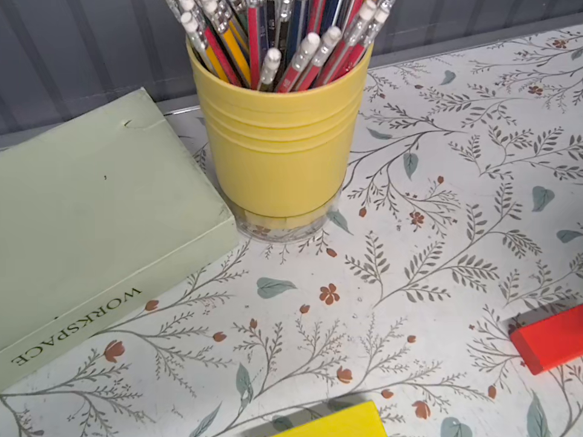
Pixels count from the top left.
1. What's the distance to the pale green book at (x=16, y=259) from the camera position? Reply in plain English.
In camera coordinates, the pale green book at (x=16, y=259) has a depth of 29.4 centimeters.
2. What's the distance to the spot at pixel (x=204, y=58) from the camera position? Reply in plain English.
In camera coordinates, the spot at pixel (x=204, y=58) has a depth of 22.4 centimeters.
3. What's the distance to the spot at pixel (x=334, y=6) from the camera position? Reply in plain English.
In camera coordinates, the spot at pixel (x=334, y=6) has a depth of 25.1 centimeters.
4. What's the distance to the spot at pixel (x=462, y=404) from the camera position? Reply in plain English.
In camera coordinates, the spot at pixel (x=462, y=404) has a depth of 28.7 centimeters.
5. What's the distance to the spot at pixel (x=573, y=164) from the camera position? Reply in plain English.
In camera coordinates, the spot at pixel (x=573, y=164) has a depth of 40.9 centimeters.
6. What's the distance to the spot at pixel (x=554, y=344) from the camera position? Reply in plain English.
In camera coordinates, the spot at pixel (x=554, y=344) has a depth of 29.6 centimeters.
